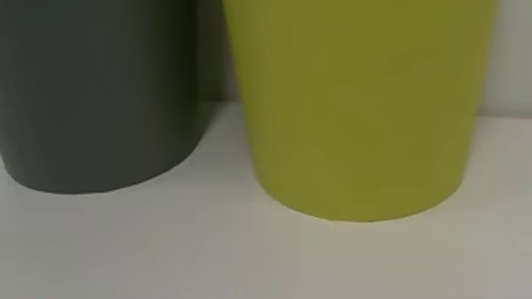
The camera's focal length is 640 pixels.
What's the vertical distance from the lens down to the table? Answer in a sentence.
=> It's 247mm up.
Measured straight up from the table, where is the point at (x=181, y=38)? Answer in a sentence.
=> Its height is 100mm.
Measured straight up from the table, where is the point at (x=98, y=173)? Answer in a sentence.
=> Its height is 17mm.
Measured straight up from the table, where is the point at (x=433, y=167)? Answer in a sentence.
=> It's 33mm up.
